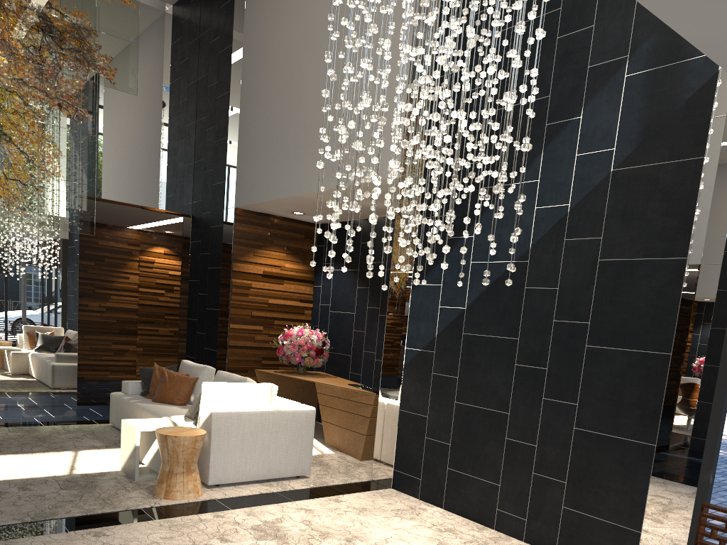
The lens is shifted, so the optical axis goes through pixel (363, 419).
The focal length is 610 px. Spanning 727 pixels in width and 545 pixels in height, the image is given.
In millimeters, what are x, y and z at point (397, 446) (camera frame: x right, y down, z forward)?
(308, 248, 5584)

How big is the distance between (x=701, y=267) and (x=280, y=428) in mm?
3434

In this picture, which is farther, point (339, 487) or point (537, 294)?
point (339, 487)

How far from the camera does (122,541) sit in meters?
3.86

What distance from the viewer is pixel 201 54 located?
27.9ft

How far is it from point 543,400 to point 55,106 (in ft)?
20.7

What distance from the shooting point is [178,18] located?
8345 mm

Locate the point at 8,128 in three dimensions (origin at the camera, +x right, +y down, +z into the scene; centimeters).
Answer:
(-384, -314, 662)

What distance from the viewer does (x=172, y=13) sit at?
27.2ft

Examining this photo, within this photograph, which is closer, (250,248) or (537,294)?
(537,294)

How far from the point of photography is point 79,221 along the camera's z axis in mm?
7208

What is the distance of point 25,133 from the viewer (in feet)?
22.1

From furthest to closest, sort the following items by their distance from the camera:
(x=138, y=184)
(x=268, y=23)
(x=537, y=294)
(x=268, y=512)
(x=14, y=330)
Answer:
(x=138, y=184) → (x=14, y=330) → (x=268, y=23) → (x=268, y=512) → (x=537, y=294)

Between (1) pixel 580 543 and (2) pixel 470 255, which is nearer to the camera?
(1) pixel 580 543

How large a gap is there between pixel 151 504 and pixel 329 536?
4.61 ft

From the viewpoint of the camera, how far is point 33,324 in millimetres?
7922

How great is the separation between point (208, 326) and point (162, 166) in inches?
91.0

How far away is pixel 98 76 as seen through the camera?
23.2 ft

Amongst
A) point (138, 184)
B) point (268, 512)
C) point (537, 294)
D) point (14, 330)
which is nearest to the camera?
point (537, 294)

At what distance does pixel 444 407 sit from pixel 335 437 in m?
2.31

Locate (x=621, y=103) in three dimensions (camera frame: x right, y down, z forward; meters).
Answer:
(1.62, -1.98, 3.84)

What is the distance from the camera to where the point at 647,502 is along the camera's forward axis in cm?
379

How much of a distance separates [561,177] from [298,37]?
159 inches
